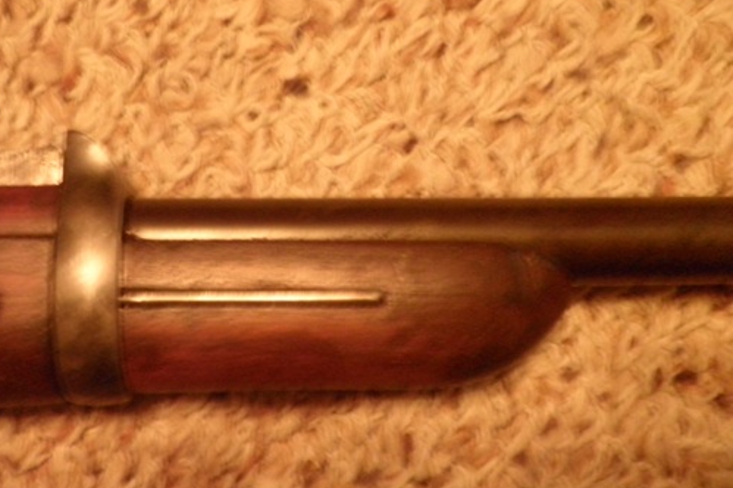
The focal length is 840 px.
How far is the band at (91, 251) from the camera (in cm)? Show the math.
Endpoints: (87, 135), (82, 405)
True size ≈ 5.6 cm
Apparent size = √((87 - 82)² + (405 - 135)²) = 270 px
Distance = focal length · true size / apparent size = 840 · 5.6 / 270 = 17.4 cm
